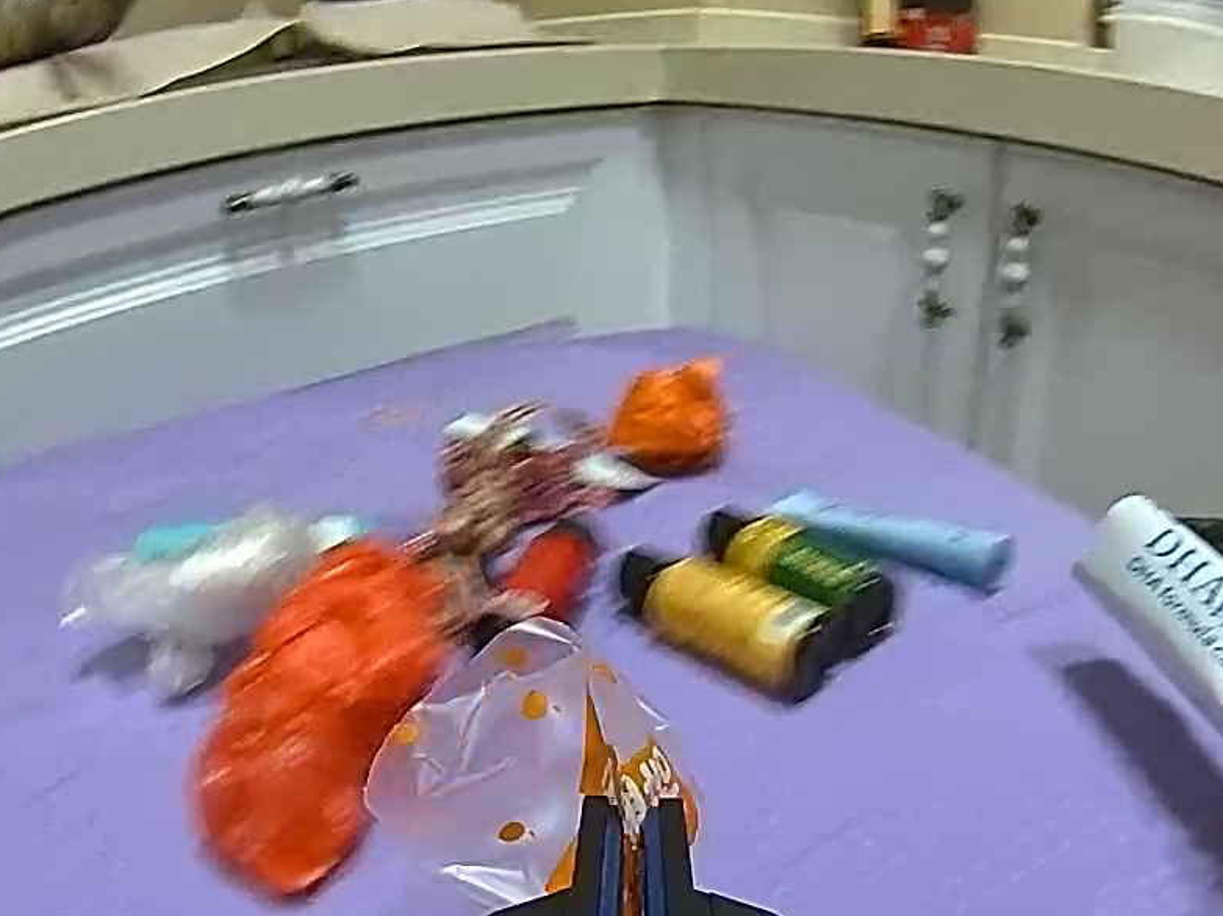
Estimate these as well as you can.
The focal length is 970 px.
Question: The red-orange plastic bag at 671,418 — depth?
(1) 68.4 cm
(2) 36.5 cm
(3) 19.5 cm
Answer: 2

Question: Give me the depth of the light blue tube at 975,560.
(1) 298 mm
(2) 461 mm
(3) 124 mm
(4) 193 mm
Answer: 1

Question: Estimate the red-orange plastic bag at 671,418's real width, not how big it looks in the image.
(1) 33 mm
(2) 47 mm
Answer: 2

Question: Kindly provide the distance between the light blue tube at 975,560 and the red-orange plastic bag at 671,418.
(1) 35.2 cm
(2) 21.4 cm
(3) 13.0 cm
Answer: 3

